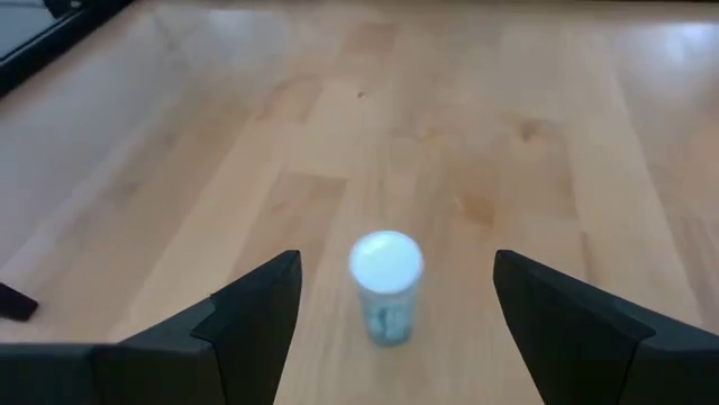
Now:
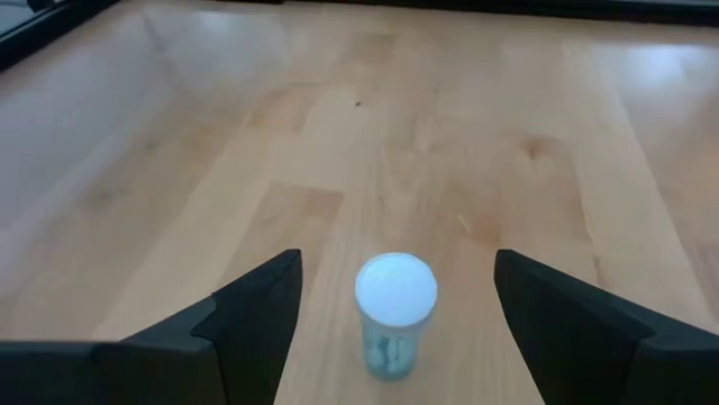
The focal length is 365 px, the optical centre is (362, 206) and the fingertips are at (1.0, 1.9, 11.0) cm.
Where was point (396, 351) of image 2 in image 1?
[393, 320]
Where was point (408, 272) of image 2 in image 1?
[396, 246]
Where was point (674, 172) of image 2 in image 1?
[667, 151]
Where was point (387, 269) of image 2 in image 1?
[377, 243]
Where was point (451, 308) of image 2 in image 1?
[444, 283]
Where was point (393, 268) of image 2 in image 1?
[383, 243]
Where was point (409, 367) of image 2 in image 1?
[406, 333]
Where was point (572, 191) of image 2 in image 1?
[564, 171]
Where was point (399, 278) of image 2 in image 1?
[388, 252]
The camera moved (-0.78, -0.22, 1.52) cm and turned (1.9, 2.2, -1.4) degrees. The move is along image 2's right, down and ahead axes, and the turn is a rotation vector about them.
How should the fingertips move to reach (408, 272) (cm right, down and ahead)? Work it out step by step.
Match in image 1: (396, 246)
Lens distortion: small
Corrected for the turn = (396, 246) rotated by (-1.9, -2.2, 1.4) degrees = (381, 259)
Disparity in x = 381 - 408 = -27 px
Pixels from centre = 381 - 362 = 19 px
Depth = (focal length * move right - pixels from centre * move ahead) / disparity = (365 * (-0.78) - 19 * 1.52) / (-27) = (-284.7 - 28.88) / (-27) = -313.58 / (-27) = 11.6 cm
Right of the camera = (x - centre x) * depth / focal length = (408 - 362) * 11.6 / 365 = 1.5 cm
Down from the camera = (y - centre y) * depth / focal length = (272 - 206) * 11.6 / 365 = 2.1 cm
Offset = (right, down, depth) - fingertips = (1.5, 2.1, 11.6) - (1.0, 1.9, 11.0) = (0.5, 0.2, 0.6) cm
Is that point where the fingertips would close? maybe
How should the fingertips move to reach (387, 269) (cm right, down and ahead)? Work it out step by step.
Match in image 1: (377, 243)
Lens distortion: small
Corrected for the turn = (377, 243) rotated by (-1.9, -2.2, 1.4) degrees = (362, 255)
Disparity in x = 362 - 387 = -25 px
Pixels from centre = 362 - 362 = 0 px
Depth = (focal length * move right - pixels from centre * move ahead) / disparity = (365 * (-0.78) - 0 * 1.52) / (-25) = (-284.7 - 0) / (-25) = -284.7 / (-25) = 11.4 cm
Right of the camera = (x - centre x) * depth / focal length = (387 - 362) * 11.4 / 365 = 0.8 cm
Down from the camera = (y - centre y) * depth / focal length = (269 - 206) * 11.4 / 365 = 2.0 cm
Offset = (right, down, depth) - fingertips = (0.8, 2.0, 11.4) - (1.0, 1.9, 11.0) = (-0.2, 0.1, 0.4) cm
Is that point where the fingertips would close? yes
